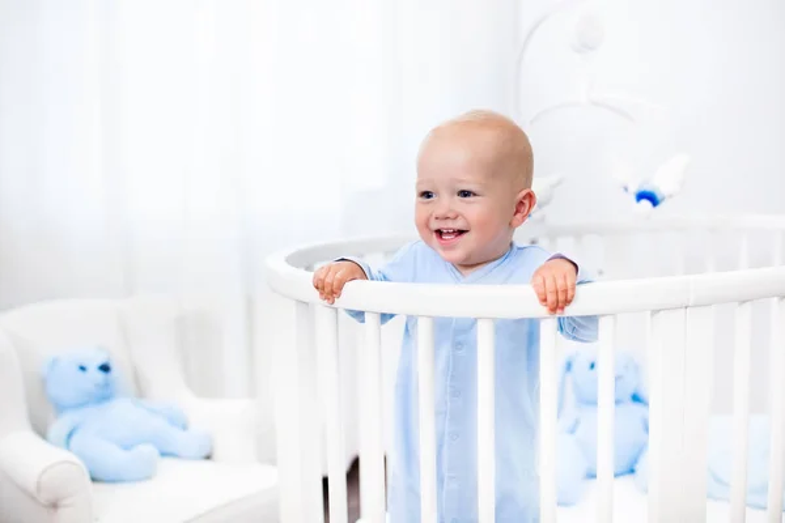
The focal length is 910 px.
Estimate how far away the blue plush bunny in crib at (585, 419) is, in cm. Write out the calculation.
Opposite edges: (575, 350), (574, 503)
Physical size ~ 26.3 cm
Size in the image = sqrt((575 - 574)**2 + (503 - 350)**2) = 153 px
Depth = focal length * physical size / size in the image = 910 * 26.3 / 153 = 156.4 cm
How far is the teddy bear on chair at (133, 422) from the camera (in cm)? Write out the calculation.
Opposite edges: (65, 353), (202, 459)
Physical size ~ 29.4 cm
Size in the image = sqrt((202 - 65)**2 + (459 - 353)**2) = 173 px
Depth = focal length * physical size / size in the image = 910 * 29.4 / 173 = 154.6 cm
